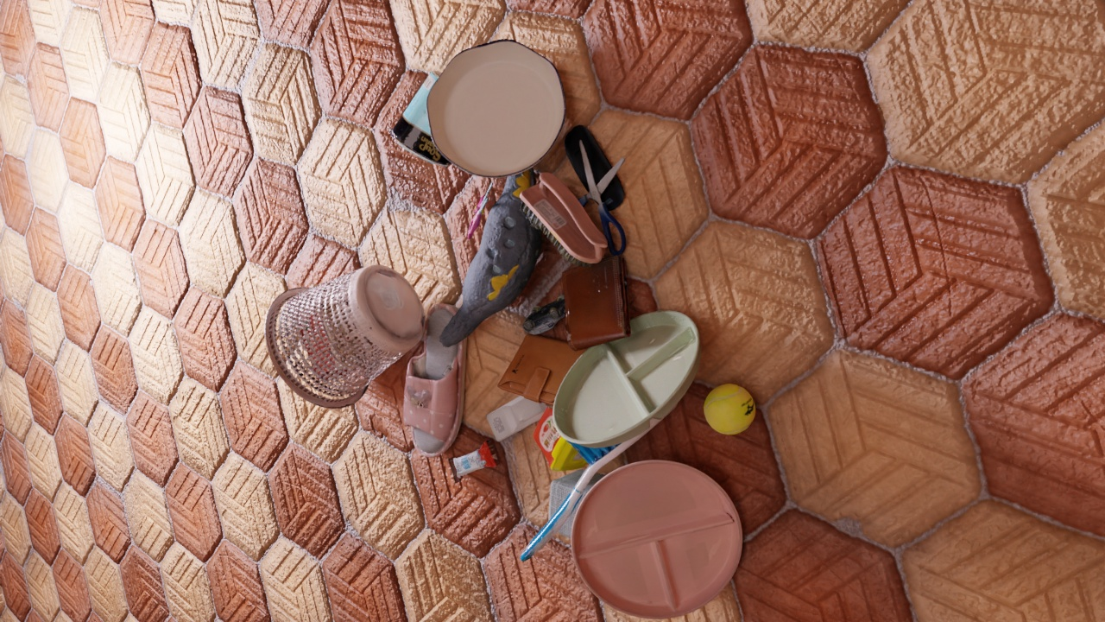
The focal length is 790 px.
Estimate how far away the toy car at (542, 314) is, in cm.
119.4
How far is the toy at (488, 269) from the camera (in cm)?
120.6
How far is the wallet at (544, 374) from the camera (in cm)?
117.9
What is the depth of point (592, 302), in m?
1.112
